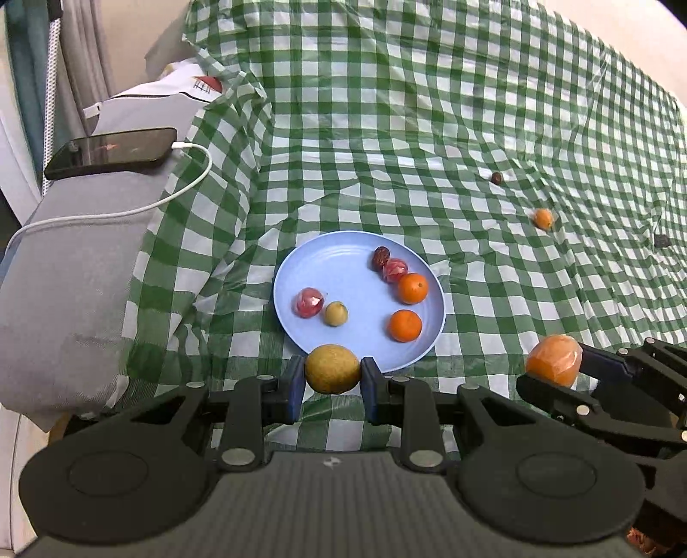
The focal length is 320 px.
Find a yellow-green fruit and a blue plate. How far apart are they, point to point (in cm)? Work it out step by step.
Yellow-green fruit: pixel (332, 368), depth ≈ 13.5 cm
Blue plate: pixel (332, 262), depth ≈ 40.6 cm
Offset across the image ≈ 6.6 cm
Depth offset = 40.6 - 13.5 = 27.1 cm
Distance = √(offset across the image² + depth offset²) = √(6.6² + 27.1²) = 27.9 cm
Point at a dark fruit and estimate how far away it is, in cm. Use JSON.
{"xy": [380, 256], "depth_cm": 40.0}
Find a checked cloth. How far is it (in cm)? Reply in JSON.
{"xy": [356, 115], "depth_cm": 59.7}
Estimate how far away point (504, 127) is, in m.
0.622
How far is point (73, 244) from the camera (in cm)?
20.1
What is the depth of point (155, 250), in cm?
25.3
